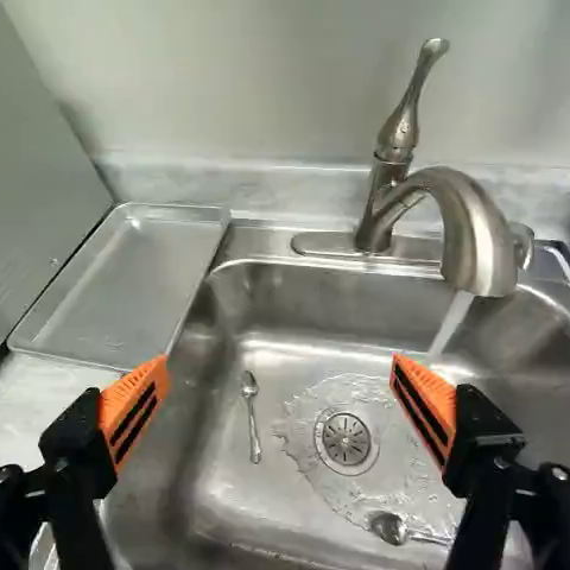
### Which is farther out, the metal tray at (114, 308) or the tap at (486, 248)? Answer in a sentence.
Of the two, the metal tray at (114, 308) and the tap at (486, 248), the farther is the metal tray.

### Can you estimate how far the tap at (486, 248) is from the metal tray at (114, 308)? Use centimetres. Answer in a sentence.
The actual distance between the metal tray at (114, 308) and the tap at (486, 248) is close to 46.5 centimetres.

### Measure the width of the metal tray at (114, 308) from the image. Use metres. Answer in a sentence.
The span of the metal tray at (114, 308) from edge to edge is 0.323 metres.

